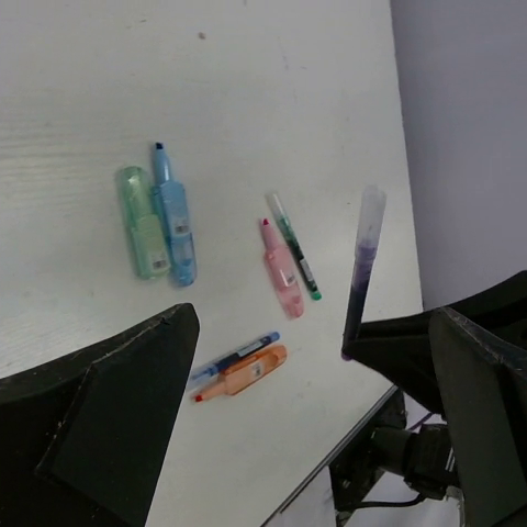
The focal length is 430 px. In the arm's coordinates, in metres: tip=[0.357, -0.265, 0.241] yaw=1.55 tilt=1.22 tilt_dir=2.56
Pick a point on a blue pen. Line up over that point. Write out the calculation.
Blue pen: pixel (170, 192)
Where the gripper would land: (36, 300)
Error right in the picture ≈ 0.087 m
Error up in the picture ≈ 0.083 m
Picture right, in the arm's axes = (cos(yaw), sin(yaw)) = (cos(1.55), sin(1.55)) = (0.021, 1.000)
Picture up, in the arm's axes = (-sin(yaw), cos(yaw)) = (-1.000, 0.021)
Move = error right * picture right + error up * picture up = 0.087 * (0.021, 1.000) + 0.083 * (-1.000, 0.021) = (-0.081, 0.089) m
Goal = tip + move = (0.357, -0.265) + (-0.081, 0.089) = (0.276, -0.176) m
Length of the move = sqrt((-0.081)^2 + 0.089^2) = 0.120 m
Already lined up (within 0.02 m)? 0.120 >= 0.02, so no
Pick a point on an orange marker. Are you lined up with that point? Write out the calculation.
Orange marker: pixel (243, 373)
Where the gripper would land: (36, 300)
Error right in the picture ≈ 0.174 m
Error up in the picture ≈ -0.074 m
Picture right, in the arm's axes = (cos(yaw), sin(yaw)) = (cos(1.55), sin(1.55)) = (0.021, 1.000)
Picture up, in the arm's axes = (-sin(yaw), cos(yaw)) = (-1.000, 0.021)
Move = error right * picture right + error up * picture up = 0.174 * (0.021, 1.000) + (-0.074) * (-1.000, 0.021) = (0.078, 0.172) m
Goal = tip + move = (0.357, -0.265) + (0.078, 0.172) = (0.435, -0.093) m
Length of the move = sqrt(0.078^2 + 0.172^2) = 0.189 m
Lined up (within 0.02 m)? 0.189 >= 0.02, so no
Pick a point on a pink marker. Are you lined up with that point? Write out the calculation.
Pink marker: pixel (277, 257)
Where the gripper would land: (36, 300)
Error right in the picture ≈ 0.215 m
Error up in the picture ≈ 0.038 m
Picture right, in the arm's axes = (cos(yaw), sin(yaw)) = (cos(1.55), sin(1.55)) = (0.021, 1.000)
Picture up, in the arm's axes = (-sin(yaw), cos(yaw)) = (-1.000, 0.021)
Move = error right * picture right + error up * picture up = 0.215 * (0.021, 1.000) + 0.038 * (-1.000, 0.021) = (-0.033, 0.216) m
Goal = tip + move = (0.357, -0.265) + (-0.033, 0.216) = (0.324, -0.049) m
Length of the move = sqrt((-0.033)^2 + 0.216^2) = 0.219 m
Lined up (within 0.02 m)? 0.219 >= 0.02, so no
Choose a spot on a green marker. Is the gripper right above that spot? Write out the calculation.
Green marker: pixel (275, 203)
Where the gripper would land: (36, 300)
Error right in the picture ≈ 0.216 m
Error up in the picture ≈ 0.095 m
Picture right, in the arm's axes = (cos(yaw), sin(yaw)) = (cos(1.55), sin(1.55)) = (0.021, 1.000)
Picture up, in the arm's axes = (-sin(yaw), cos(yaw)) = (-1.000, 0.021)
Move = error right * picture right + error up * picture up = 0.216 * (0.021, 1.000) + 0.095 * (-1.000, 0.021) = (-0.090, 0.218) m
Goal = tip + move = (0.357, -0.265) + (-0.090, 0.218) = (0.267, -0.047) m
Length of the move = sqrt((-0.090)^2 + 0.218^2) = 0.236 m
Lined up (within 0.02 m)? 0.236 >= 0.02, so no
